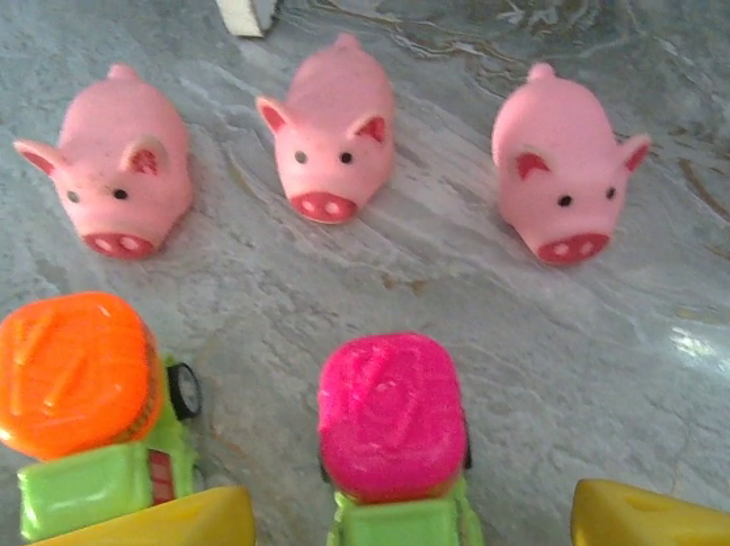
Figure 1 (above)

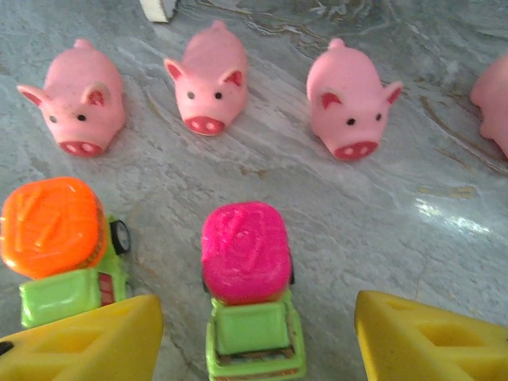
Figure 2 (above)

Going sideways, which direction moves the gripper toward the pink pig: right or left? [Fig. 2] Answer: right
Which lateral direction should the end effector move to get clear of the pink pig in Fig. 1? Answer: left
